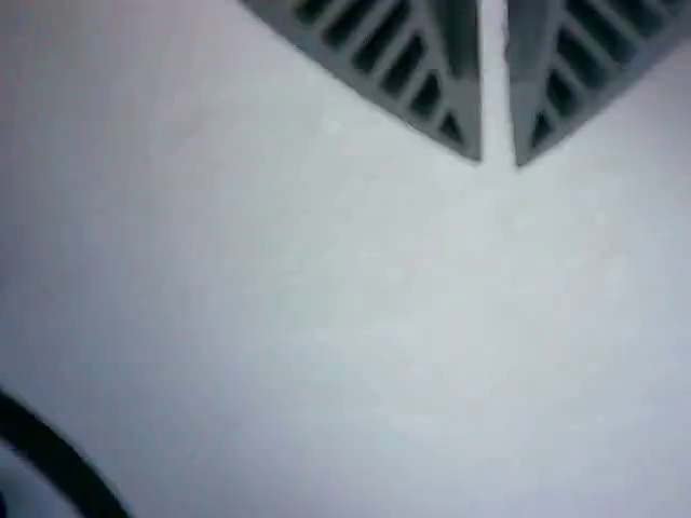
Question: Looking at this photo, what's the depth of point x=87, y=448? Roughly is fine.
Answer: 16cm

